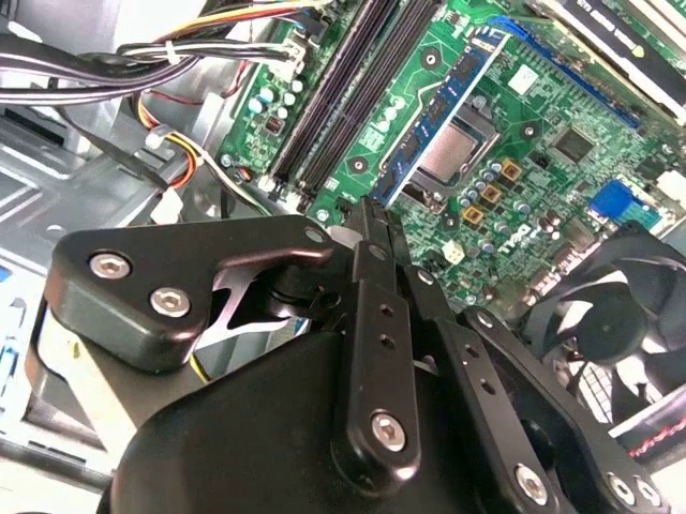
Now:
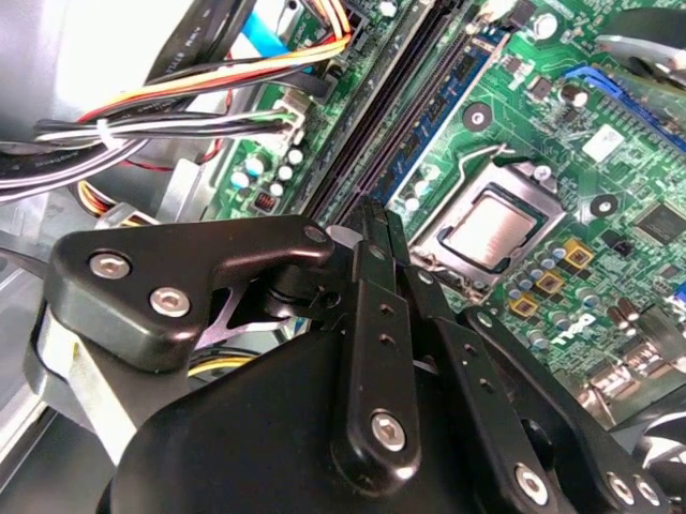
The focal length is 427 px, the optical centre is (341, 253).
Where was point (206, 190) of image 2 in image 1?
[227, 121]
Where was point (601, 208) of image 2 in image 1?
[526, 132]
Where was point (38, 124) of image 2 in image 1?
[125, 44]
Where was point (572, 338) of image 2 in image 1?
[514, 247]
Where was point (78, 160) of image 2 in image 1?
[149, 71]
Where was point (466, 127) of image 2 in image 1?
[423, 67]
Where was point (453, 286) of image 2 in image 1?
[418, 197]
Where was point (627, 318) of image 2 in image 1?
[552, 224]
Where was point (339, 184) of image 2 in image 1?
[329, 111]
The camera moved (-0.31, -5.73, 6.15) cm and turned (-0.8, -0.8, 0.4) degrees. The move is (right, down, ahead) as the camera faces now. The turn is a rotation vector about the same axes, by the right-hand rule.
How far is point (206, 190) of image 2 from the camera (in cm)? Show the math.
Match in image 1: (227, 121)
Lens distortion: small
Corrected for the turn = (227, 121) rotated by (0.8, 0.8, -0.4) degrees = (232, 116)
Disparity in y = 116 − 190 = -74 px
Pixels from centre = 116 − 253 = -137 px
Depth = (focal length × move down − pixels from centre × move ahead) / disparity = (427 × (-5.73) − (-137) × 6.15) / (-74) = (-2446.71 − (-842.55)) / (-74) = -1604.16 / (-74) = 21.7 cm
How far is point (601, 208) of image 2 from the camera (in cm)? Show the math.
Match in image 1: (526, 132)
Lens distortion: small
Corrected for the turn = (526, 132) rotated by (0.8, 0.8, -0.4) degrees = (533, 123)
Disparity in y = 123 − 208 = -85 px
Pixels from centre = 123 − 253 = -130 px
Depth = (focal length × move down − pixels from centre × move ahead) / disparity = (427 × (-5.73) − (-130) × 6.15) / (-85) = (-2446.71 − (-799.5)) / (-85) = -1647.21 / (-85) = 19.4 cm
